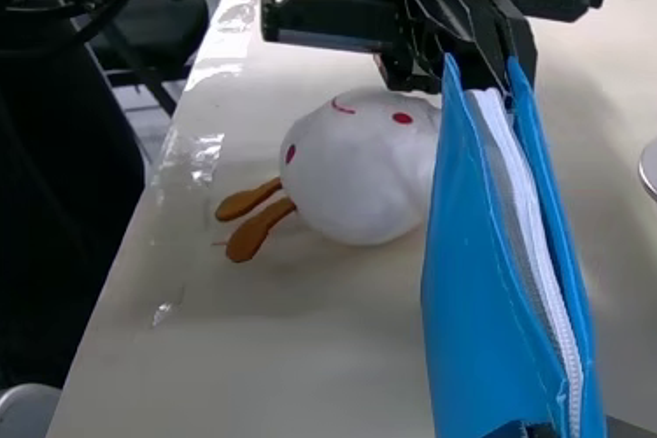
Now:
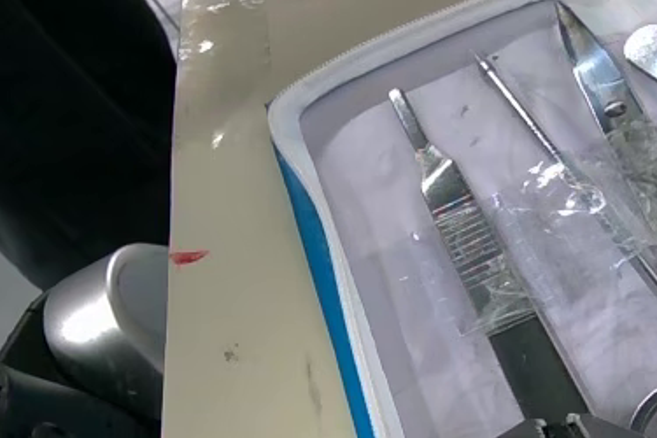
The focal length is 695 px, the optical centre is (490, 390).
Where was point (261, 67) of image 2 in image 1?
[172, 306]
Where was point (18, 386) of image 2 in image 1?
out of view
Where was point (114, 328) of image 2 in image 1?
out of view
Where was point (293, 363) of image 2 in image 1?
out of view
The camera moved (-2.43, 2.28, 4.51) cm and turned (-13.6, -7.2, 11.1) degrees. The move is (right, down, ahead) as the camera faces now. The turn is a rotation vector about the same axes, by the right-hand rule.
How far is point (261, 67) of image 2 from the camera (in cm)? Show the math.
In image 1: (172, 306)
Lens distortion: small
Without the rotation = (172, 306) rotated by (13.6, 7.2, -11.1) degrees = (234, 196)
Disparity in y = 196 - 67 = 129 px
Pixels from centre = 196 - 390 = -194 px
Depth = (focal length · move down - pixels from centre · move ahead) / disparity = (695 · 2.28 - (-194) · 4.51) / 129 = (1584.6 - (-874.94)) / 129 = 2459.54 / 129 = 19.1 cm
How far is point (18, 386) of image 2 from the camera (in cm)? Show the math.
In image 1: out of view, so can't triangulate
Estimated depth ≈ 25.1 cm
